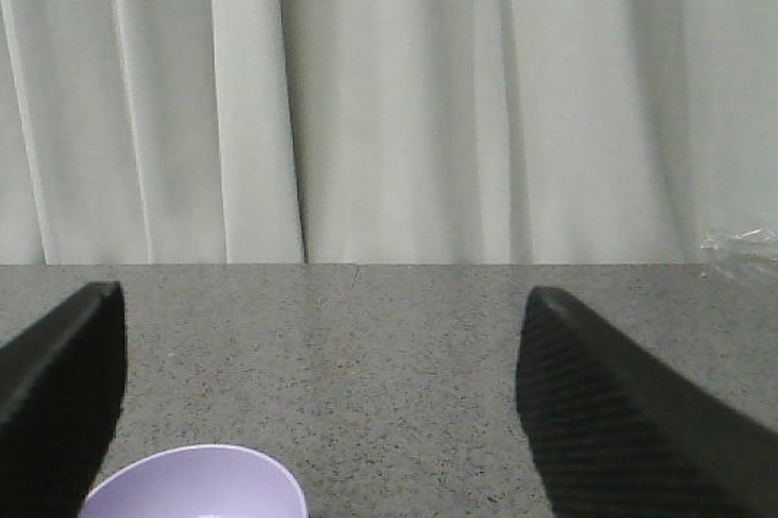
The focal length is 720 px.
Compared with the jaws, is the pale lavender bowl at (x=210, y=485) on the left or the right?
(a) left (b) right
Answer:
a
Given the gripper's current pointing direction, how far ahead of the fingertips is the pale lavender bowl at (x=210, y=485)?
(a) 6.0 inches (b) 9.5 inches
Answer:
b
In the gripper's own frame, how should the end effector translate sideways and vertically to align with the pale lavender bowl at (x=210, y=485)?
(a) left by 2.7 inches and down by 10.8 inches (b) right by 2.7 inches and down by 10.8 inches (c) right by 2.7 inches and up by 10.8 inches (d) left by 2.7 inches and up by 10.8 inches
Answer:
a
